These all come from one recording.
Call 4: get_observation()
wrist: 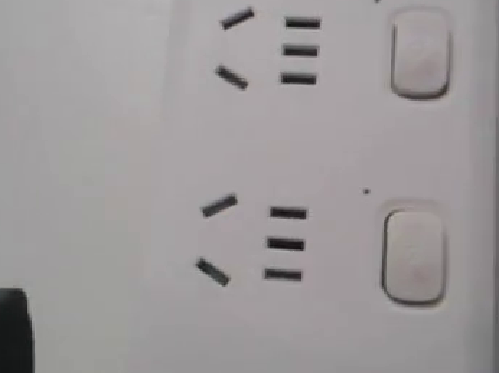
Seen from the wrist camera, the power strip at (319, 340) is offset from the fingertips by 0.4cm right.
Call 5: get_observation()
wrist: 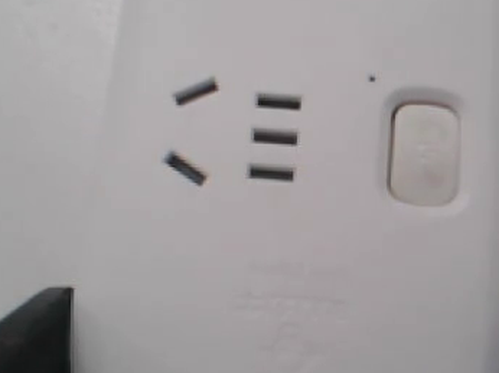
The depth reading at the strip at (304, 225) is 11.3cm.
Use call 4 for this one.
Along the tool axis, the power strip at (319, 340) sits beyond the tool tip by 1.5cm.
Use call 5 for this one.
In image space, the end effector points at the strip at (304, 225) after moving up.
